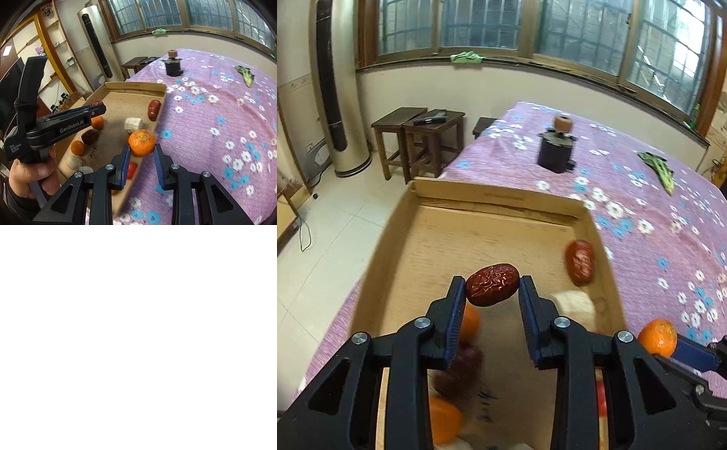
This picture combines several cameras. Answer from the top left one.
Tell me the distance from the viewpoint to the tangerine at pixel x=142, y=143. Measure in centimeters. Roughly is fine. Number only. 11
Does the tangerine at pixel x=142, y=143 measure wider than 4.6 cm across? no
